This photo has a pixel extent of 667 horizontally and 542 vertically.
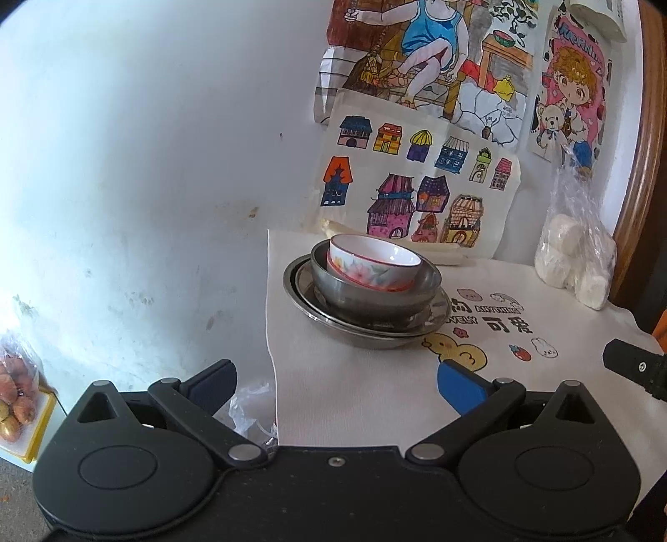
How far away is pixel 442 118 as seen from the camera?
1.379 ft

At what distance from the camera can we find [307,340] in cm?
26.6

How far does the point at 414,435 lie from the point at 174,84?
49.6cm

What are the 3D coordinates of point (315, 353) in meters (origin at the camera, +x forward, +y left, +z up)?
(0.253, 0.018, -0.054)

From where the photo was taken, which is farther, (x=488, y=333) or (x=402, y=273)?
(x=488, y=333)

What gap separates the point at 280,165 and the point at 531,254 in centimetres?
54.1

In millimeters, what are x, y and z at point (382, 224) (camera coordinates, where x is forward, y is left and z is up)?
(497, -74, 101)

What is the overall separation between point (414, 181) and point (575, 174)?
1.190 ft

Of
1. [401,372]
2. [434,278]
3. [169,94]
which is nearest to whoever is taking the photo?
[401,372]

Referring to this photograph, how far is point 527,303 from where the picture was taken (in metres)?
0.43

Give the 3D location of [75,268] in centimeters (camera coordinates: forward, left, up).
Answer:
(41.9, 47.3, 3.5)

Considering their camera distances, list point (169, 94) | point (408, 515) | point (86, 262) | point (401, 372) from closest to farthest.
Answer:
point (408, 515)
point (401, 372)
point (169, 94)
point (86, 262)

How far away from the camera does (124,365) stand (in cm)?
54.3

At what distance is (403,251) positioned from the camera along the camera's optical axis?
31.0 centimetres

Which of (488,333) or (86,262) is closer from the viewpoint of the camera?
(488,333)

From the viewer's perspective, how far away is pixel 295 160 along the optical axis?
1.383ft

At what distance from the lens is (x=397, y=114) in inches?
16.09

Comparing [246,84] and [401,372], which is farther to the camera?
[246,84]

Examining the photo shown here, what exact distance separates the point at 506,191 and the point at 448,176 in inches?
5.36

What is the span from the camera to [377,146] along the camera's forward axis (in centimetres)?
42.9

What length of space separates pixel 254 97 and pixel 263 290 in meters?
0.31

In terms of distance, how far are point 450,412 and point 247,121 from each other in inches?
16.66

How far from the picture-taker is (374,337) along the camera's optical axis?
0.786 feet
